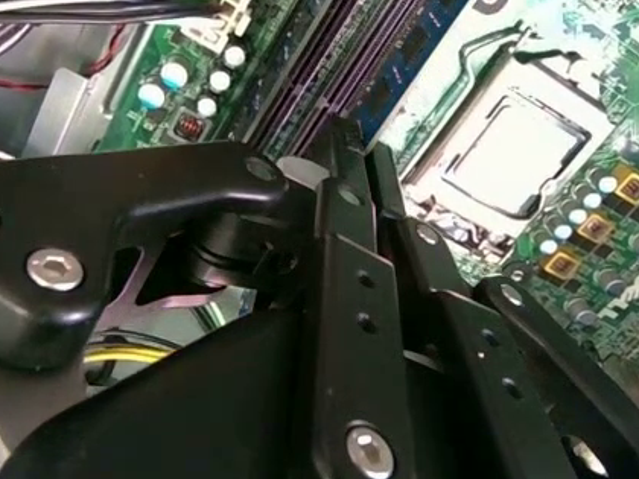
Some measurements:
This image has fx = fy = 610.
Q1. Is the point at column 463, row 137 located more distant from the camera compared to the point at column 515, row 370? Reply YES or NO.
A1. YES

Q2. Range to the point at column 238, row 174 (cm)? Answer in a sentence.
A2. In this image, the depth of the point at column 238, row 174 is roughly 11.2 cm.

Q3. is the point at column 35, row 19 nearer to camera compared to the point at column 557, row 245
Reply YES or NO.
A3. YES

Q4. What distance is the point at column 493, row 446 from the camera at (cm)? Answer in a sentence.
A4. The point at column 493, row 446 has a depth from the camera of 7.7 cm.

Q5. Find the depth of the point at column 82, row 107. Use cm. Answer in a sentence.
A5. The distance between the camera and the point at column 82, row 107 comes out to 19.3 cm.

